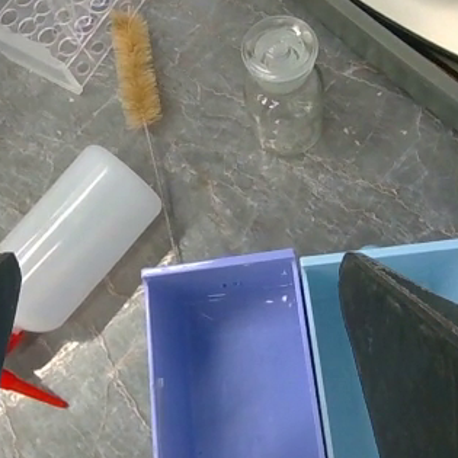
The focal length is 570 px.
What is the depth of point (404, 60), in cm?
29.7
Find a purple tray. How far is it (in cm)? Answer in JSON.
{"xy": [237, 435], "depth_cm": 30.4}
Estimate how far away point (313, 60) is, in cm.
28.0
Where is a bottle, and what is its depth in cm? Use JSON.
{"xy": [279, 45], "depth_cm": 28.6}
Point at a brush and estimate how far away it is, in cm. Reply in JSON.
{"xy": [140, 101], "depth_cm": 37.3}
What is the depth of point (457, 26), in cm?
32.5
